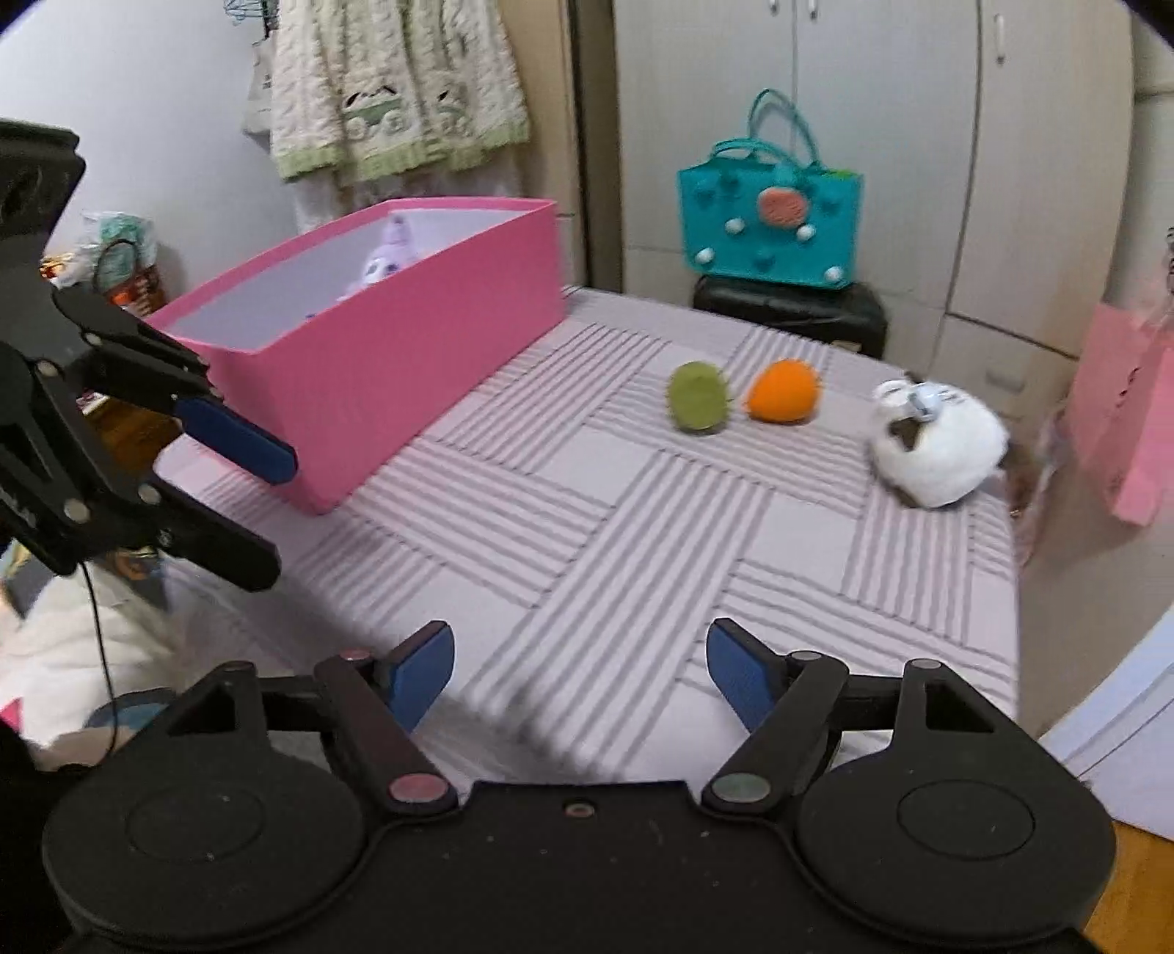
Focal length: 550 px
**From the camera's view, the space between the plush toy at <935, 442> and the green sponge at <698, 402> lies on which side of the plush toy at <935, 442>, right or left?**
left

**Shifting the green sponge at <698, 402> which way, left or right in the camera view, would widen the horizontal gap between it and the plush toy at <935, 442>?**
left

